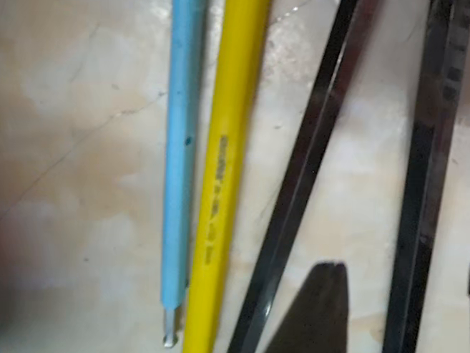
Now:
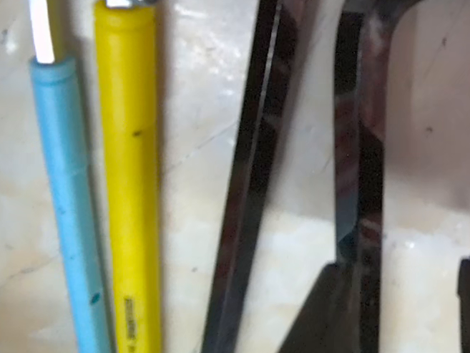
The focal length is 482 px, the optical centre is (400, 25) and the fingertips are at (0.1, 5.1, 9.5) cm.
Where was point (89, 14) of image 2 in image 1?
out of view
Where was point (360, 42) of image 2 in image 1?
out of view
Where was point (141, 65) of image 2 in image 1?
out of view
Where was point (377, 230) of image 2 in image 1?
[455, 94]
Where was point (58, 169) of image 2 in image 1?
[182, 1]
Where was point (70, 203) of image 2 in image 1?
[186, 38]
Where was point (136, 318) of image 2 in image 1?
[226, 159]
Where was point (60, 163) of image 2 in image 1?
out of view
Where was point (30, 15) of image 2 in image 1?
out of view
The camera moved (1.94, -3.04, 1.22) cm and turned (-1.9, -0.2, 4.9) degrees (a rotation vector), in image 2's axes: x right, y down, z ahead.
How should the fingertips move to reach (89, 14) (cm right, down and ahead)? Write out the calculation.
Match in image 1: out of view, so can't triangulate
Estimated depth ≈ 8.9 cm
Right of the camera = (x − centre x) × depth ÷ focal length = (89 − 400) × 8.9 ÷ 482 = -5.7 cm
Down from the camera = (y − centre y) × depth ÷ focal length = (14 − 25) × 8.9 ÷ 482 = -0.2 cm
From the fingertips = (right, down, depth) − fingertips = (-5.7, -0.2, 8.9) − (0.1, 5.1, 9.5) = (-5.8, -5.3, -0.6) cm
Would the fingertips close on that exact spot? no
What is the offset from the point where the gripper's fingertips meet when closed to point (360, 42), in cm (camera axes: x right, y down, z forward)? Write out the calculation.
Match in image 1: out of view, so can't triangulate
Estimated depth ≈ 8.8 cm
Right of the camera = (x − centre x) × depth ÷ focal length = (360 − 400) × 8.8 ÷ 482 = -0.7 cm
Down from the camera = (y − centre y) × depth ÷ focal length = (42 − 25) × 8.8 ÷ 482 = 0.3 cm
From the fingertips = (right, down, depth) − fingertips = (-0.7, 0.3, 8.8) − (0.1, 5.1, 9.5) = (-0.8, -4.8, -0.7) cm
Would the fingertips close on that exact spot? no
